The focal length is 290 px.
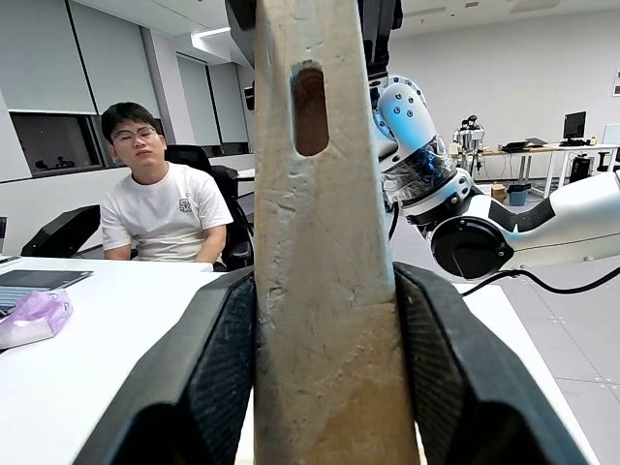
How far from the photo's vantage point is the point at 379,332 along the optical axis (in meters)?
0.074

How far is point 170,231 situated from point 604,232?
137.1 cm

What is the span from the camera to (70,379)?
0.477m

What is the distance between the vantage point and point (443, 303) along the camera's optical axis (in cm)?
6.4

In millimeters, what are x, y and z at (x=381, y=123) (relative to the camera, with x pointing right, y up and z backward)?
(59, 127, -290)

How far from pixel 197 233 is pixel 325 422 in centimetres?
137.7

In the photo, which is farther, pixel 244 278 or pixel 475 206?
pixel 475 206

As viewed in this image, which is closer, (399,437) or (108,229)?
(399,437)

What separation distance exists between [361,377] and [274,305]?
0.029 m

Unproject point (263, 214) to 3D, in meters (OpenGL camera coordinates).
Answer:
(-0.016, 0.011, -0.085)

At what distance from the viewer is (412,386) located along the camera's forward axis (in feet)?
0.235

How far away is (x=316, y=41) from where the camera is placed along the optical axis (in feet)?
0.312

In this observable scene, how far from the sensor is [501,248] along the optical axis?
30.8 centimetres

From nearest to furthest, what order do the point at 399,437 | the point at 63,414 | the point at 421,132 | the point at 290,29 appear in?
the point at 399,437
the point at 290,29
the point at 421,132
the point at 63,414

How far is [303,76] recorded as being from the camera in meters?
0.096

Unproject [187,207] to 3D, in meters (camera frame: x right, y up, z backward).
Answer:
(-0.579, 0.192, -1.277)

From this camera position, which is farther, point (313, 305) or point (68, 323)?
point (68, 323)

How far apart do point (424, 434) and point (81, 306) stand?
881mm

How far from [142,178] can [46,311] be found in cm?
74.5

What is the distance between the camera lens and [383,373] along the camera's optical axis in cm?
7.2

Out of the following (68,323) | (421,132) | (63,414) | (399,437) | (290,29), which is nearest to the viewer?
(399,437)

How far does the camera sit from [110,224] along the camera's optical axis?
121.8 cm

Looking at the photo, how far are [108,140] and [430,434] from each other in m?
1.361
